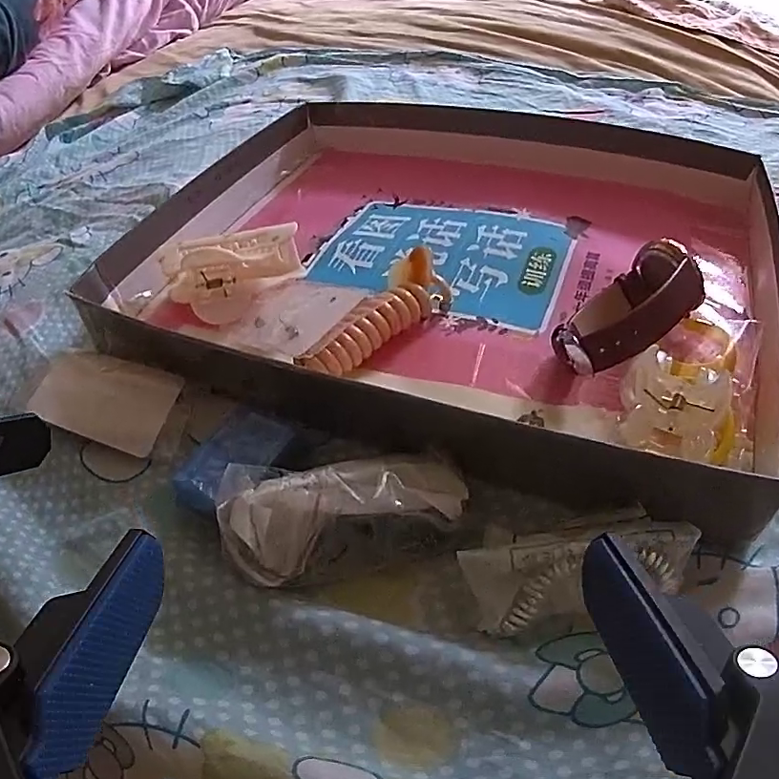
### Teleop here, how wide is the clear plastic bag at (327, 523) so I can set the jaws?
3.4 cm.

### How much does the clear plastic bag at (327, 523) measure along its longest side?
7.4 cm.

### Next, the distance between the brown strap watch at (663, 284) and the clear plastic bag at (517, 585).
13.7 cm.

